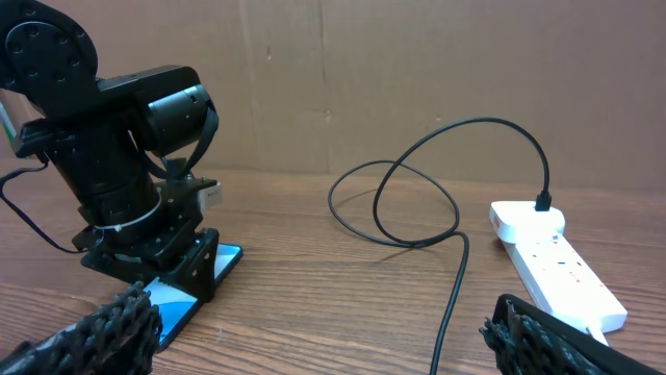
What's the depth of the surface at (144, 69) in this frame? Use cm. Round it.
~67 cm
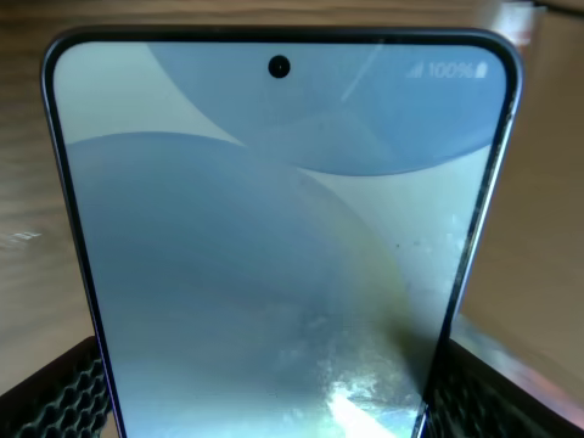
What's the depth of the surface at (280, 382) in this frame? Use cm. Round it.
~9 cm
